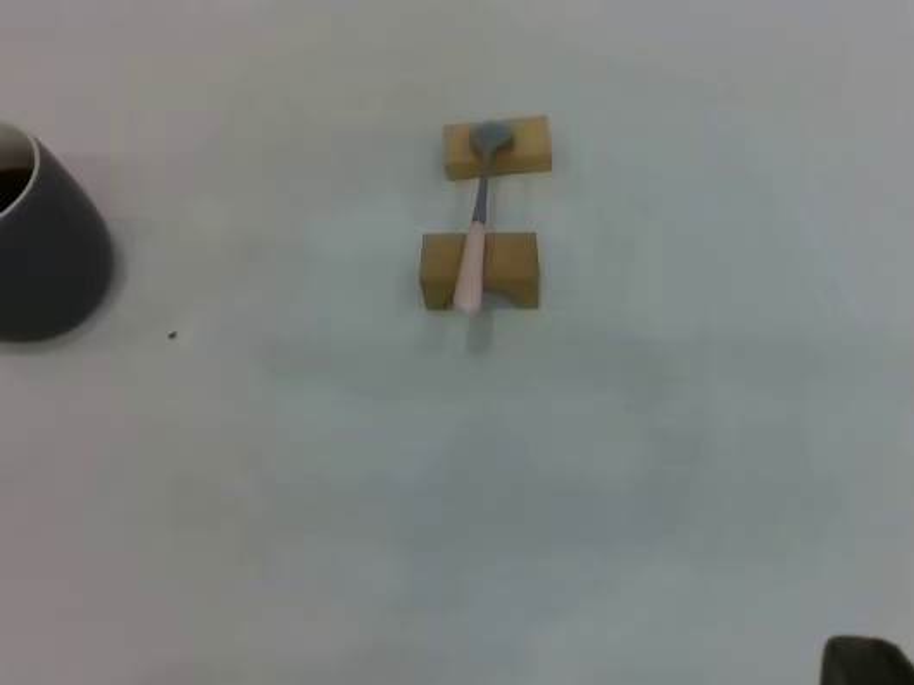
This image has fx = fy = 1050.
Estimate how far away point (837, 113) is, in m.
0.61
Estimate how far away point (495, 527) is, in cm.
49.0
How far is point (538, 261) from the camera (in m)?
0.56
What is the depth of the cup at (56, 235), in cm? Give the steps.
True size: about 8.8 cm
Endpoints: (56, 159), (56, 335)
Size in the image = 335 - 159 = 176 px
Depth = focal length * true size / size in the image = 1050 * 8.8 / 176 = 52.5 cm
